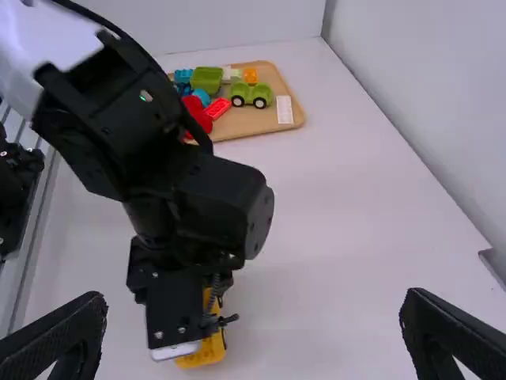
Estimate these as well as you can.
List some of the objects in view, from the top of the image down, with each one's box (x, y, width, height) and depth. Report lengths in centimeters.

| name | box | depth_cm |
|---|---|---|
| wooden tray | [210, 61, 96, 81] | 64.2 |
| green toy car | [230, 81, 44, 28] | 65.6 |
| blue toy block | [192, 89, 20, 19] | 65.9 |
| red toy | [183, 95, 30, 44] | 62.3 |
| red toy | [204, 97, 28, 24] | 65.8 |

